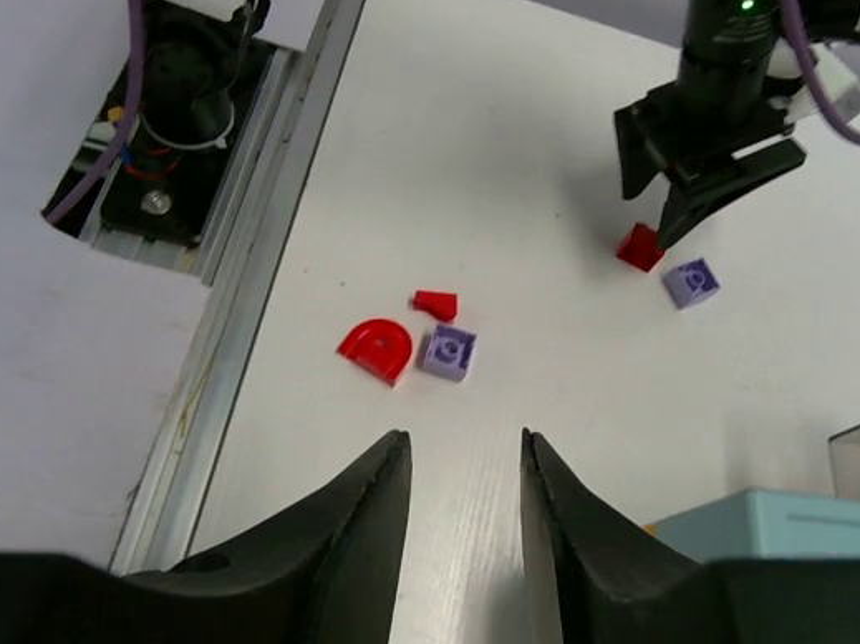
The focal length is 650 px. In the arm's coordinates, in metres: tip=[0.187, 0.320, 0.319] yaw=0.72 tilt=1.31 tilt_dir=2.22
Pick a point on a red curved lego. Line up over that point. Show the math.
Red curved lego: at (380, 345)
Spot straight below the gripper: (362, 583)
Gap right in the picture ≈ -0.001 m
Gap up in the picture ≈ 0.162 m
Picture right, in the arm's axes = (cos(yaw), sin(yaw)) = (cos(0.72), sin(0.72)) = (0.752, 0.659)
Picture up, in the arm's axes = (-sin(yaw), cos(yaw)) = (-0.659, 0.752)
Move = gap right × picture right + gap up × picture up = -0.001 × (0.752, 0.659) + 0.162 × (-0.659, 0.752) = (-0.108, 0.121) m
Target = tip + move = (0.187, 0.320) + (-0.108, 0.121) = (0.079, 0.441) m
Length of the move = √((-0.108)² + 0.121²) = 0.162 m
Lined up already (within 0.02 m)? 0.162 ≥ 0.02, so no
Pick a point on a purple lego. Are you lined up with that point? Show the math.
Purple lego: at (449, 348)
Spot straight below the gripper: (362, 583)
Gap right in the picture ≈ 0.049 m
Gap up in the picture ≈ 0.166 m
Picture right, in the arm's axes = (cos(yaw), sin(yaw)) = (cos(0.72), sin(0.72)) = (0.752, 0.659)
Picture up, in the arm's axes = (-sin(yaw), cos(yaw)) = (-0.659, 0.752)
Move = gap right × picture right + gap up × picture up = 0.049 × (0.752, 0.659) + 0.166 × (-0.659, 0.752) = (-0.073, 0.157) m
Target = tip + move = (0.187, 0.320) + (-0.073, 0.157) = (0.114, 0.477) m
Length of the move = √((-0.073)² + 0.157²) = 0.173 m
Lined up (within 0.02 m)? 0.173 ≥ 0.02, so no
